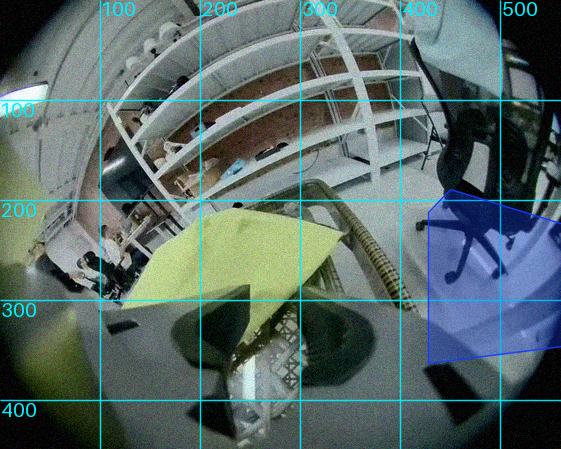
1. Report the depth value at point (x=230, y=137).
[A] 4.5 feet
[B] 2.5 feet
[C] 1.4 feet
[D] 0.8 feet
A
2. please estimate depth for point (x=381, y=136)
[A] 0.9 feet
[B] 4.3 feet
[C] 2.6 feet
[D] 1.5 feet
B
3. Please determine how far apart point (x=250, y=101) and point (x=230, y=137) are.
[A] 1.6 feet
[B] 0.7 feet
A
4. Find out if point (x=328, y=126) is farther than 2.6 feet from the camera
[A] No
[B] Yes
B
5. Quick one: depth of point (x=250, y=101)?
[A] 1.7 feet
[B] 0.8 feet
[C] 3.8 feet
C
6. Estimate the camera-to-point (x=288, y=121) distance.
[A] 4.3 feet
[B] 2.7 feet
A
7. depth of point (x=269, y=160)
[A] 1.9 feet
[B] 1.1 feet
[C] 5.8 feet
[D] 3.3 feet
D
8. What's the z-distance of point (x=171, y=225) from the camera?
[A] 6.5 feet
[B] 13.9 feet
A
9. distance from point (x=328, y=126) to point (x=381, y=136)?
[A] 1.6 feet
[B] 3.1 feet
B
